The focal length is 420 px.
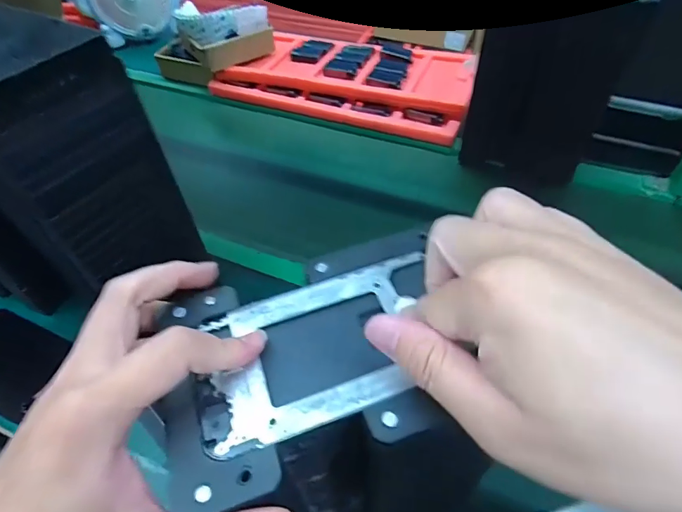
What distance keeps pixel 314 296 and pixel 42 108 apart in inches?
9.47

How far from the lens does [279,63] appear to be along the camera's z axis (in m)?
0.944

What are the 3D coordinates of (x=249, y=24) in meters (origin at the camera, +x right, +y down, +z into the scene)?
(-0.199, -0.500, 0.911)

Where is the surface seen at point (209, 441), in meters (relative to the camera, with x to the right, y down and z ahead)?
(-0.057, 0.081, 0.183)

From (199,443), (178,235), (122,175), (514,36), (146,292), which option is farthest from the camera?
(514,36)

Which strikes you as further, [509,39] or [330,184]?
[330,184]

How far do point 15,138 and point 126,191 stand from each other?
0.087m

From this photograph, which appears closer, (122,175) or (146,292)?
(146,292)

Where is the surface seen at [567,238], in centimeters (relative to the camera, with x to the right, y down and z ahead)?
(8.4, -0.6, 15.7)

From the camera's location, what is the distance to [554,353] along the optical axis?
12.2cm

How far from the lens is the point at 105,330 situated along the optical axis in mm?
193

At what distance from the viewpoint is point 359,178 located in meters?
0.889

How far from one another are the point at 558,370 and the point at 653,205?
0.731 m

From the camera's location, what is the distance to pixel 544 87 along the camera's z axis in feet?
2.198

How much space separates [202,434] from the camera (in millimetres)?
184

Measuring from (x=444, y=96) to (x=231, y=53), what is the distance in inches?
18.70

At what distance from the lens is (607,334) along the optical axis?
0.394 feet

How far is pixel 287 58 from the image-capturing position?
3.148 feet

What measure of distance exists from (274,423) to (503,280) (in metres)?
0.119

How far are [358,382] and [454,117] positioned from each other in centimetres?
72.1

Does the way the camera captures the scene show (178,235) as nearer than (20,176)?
No

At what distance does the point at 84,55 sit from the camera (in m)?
0.310

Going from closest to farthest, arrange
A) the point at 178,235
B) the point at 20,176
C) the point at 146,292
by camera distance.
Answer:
the point at 146,292, the point at 20,176, the point at 178,235
